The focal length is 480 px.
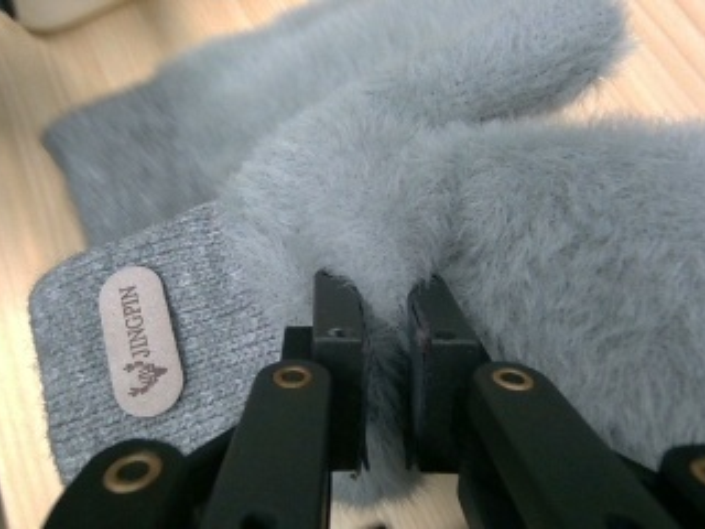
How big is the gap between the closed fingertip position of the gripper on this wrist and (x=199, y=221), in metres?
0.04

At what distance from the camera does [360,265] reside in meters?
0.09

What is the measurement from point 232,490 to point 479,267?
7.0 centimetres

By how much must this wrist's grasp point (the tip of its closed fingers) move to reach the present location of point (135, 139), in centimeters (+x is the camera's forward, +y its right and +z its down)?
(7.9, -9.2, -5.8)

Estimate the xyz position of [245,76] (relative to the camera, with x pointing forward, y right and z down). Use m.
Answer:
(0.211, -0.048, -0.084)

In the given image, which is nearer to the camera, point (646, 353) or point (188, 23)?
point (646, 353)

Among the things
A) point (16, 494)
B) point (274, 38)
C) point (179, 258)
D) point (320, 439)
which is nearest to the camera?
point (320, 439)

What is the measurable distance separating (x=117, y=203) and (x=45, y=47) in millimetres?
144

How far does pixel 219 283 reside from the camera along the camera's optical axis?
102mm

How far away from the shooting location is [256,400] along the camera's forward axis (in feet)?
0.20

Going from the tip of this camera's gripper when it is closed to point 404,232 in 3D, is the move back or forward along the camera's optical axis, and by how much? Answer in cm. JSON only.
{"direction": "back", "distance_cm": 1.8}

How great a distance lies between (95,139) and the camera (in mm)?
190

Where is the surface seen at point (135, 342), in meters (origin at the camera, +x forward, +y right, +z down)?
(0.094, -0.044, 0.016)

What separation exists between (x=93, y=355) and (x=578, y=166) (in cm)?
11.5

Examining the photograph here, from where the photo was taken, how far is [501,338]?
9.8 cm

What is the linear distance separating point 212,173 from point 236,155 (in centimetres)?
1.2

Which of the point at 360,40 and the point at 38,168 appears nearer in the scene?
the point at 360,40

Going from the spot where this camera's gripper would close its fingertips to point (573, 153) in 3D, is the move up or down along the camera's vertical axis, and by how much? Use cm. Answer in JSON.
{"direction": "up", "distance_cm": 3.3}

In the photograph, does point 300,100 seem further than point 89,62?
No

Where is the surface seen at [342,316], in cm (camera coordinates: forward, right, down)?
(8.1, -0.2, 0.9)

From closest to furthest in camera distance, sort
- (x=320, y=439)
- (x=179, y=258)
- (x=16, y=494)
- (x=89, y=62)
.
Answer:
(x=320, y=439)
(x=179, y=258)
(x=16, y=494)
(x=89, y=62)

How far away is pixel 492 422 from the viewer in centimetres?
6.2

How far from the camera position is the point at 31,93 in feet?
0.81

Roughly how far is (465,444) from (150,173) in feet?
0.54

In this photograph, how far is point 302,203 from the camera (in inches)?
4.03

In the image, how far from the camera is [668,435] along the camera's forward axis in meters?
0.10

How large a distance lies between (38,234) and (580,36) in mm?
248
